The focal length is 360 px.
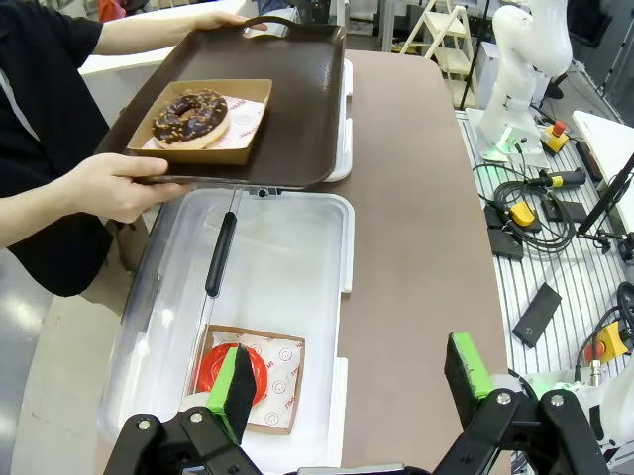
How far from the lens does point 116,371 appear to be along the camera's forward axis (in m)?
0.41

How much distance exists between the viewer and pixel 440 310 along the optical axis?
1.710ft

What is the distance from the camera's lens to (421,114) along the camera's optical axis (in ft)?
2.57

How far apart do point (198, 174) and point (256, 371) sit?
0.26 metres

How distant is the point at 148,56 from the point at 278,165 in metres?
1.01

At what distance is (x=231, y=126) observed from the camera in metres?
0.41

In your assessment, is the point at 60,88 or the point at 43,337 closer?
the point at 60,88

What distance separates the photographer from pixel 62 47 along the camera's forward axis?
1.462 feet

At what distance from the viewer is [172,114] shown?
391 millimetres

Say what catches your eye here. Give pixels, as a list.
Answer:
- red donut (260, 374)

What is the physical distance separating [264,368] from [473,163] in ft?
2.52

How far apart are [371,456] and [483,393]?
38.8cm

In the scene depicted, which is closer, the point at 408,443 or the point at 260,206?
the point at 408,443

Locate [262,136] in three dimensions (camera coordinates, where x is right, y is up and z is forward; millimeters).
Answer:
(-66, 130, 422)

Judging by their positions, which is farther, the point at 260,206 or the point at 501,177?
the point at 501,177

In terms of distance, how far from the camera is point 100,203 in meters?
0.32

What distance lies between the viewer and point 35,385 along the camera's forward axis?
3.996ft

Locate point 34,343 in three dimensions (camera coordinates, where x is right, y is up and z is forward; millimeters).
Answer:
(-1383, -498, 1324)
